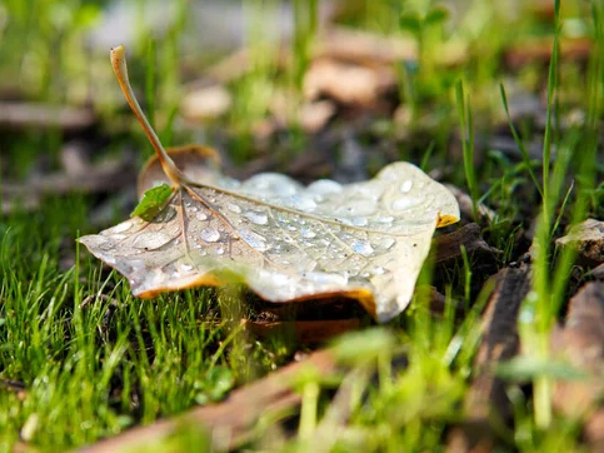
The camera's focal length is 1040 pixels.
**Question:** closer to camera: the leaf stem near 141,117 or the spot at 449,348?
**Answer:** spot at 449,348

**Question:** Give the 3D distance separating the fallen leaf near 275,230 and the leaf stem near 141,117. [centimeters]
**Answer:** 3.4

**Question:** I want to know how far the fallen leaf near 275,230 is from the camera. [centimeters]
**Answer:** 19.1

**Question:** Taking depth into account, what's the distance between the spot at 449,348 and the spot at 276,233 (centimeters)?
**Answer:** 4.0

